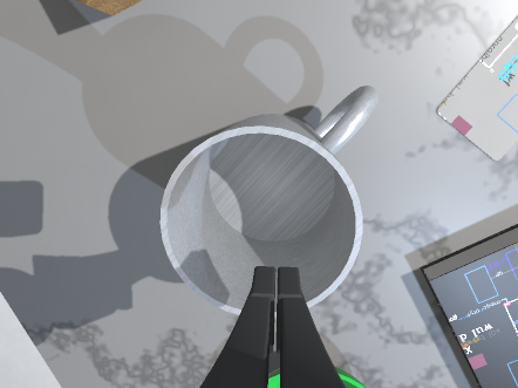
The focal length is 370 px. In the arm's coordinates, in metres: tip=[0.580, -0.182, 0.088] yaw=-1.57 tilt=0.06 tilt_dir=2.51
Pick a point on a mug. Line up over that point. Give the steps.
Mug: pixel (267, 205)
Going straight down, the gripper lands at: (284, 201)
Error right in the image ≈ -0.011 m
Error up in the image ≈ -0.003 m
Image right, in the arm's axes = (cos(yaw), sin(yaw)) = (cos(-1.57), sin(-1.57)) = (0.001, -1.000)
Image up, in the arm's axes = (-sin(yaw), cos(yaw)) = (1.000, 0.001)
Move = error right · image right + error up · image up = -0.011 · (0.001, -1.000) + (-0.003) · (1.000, 0.001) = (-0.003, 0.011) m
Goal = tip + move = (0.580, -0.182) + (-0.003, 0.011) = (0.577, -0.171) m
Distance to move = √((-0.003)² + 0.011²) = 0.011 m
Lined up to begin with (within 0.02 m)? 0.011 < 0.02, so yes
